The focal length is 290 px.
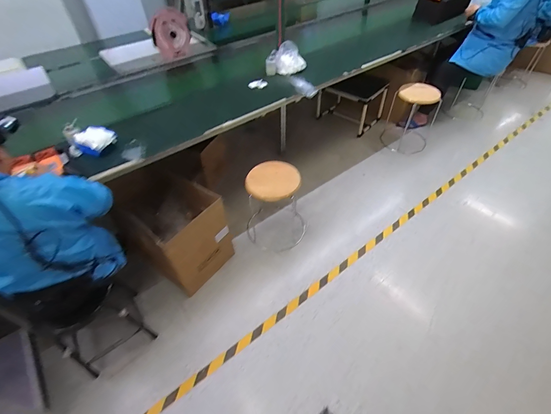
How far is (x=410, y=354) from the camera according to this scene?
1.429 m

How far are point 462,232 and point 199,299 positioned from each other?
1.779 meters

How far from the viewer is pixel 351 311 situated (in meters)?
1.538

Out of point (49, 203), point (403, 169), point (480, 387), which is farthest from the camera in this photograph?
point (403, 169)

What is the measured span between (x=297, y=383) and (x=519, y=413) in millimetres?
950

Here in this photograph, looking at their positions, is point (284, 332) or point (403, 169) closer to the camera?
point (284, 332)

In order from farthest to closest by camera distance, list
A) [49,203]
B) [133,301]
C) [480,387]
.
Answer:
[133,301] > [480,387] > [49,203]

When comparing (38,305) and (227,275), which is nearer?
(38,305)

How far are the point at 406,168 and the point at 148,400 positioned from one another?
2358 millimetres

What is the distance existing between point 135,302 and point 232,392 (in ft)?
2.383

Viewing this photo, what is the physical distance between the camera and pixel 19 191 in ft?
3.055

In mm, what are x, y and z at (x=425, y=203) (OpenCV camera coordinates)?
(1066, -23, 2062)

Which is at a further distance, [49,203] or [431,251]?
[431,251]

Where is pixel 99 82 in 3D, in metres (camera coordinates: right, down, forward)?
(-1.154, -0.815, 1.910)

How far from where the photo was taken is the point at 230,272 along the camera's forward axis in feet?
5.759

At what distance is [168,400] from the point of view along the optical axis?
133.9cm

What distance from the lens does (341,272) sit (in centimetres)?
170.7

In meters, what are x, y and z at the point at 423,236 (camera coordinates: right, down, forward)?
(0.959, 0.188, 1.879)

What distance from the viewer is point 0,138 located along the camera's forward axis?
1.033m

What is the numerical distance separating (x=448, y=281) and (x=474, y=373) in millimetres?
507

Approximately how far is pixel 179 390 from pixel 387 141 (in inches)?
92.41

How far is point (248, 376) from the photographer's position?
1366 mm

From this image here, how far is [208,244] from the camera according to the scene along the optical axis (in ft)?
5.172
